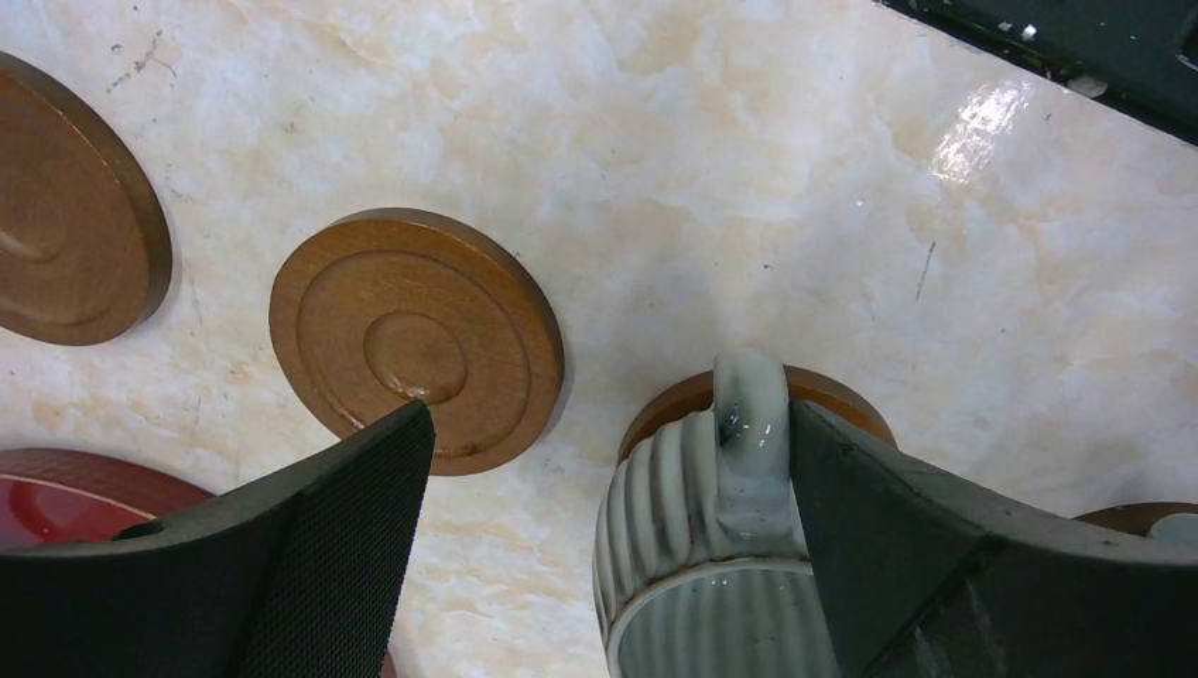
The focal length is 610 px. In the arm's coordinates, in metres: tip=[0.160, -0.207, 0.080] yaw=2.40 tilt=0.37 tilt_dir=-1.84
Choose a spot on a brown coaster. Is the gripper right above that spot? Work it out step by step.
Brown coaster: at (413, 318)
Spot straight below the gripper: (645, 291)
Error right in the picture ≈ -0.083 m
Error up in the picture ≈ -0.013 m
Picture right, in the arm's axes = (cos(yaw), sin(yaw)) = (cos(2.40), sin(2.40)) = (-0.737, 0.675)
Picture up, in the arm's axes = (-sin(yaw), cos(yaw)) = (-0.675, -0.737)
Move = error right · picture right + error up · picture up = -0.083 · (-0.737, 0.675) + (-0.013) · (-0.675, -0.737) = (0.070, -0.046) m
New position = tip + move = (0.160, -0.207) + (0.070, -0.046) = (0.230, -0.253) m
Length of the move = √(0.070² + (-0.046)²) = 0.084 m
Lined up (within 0.02 m)? 0.084 ≥ 0.02, so no
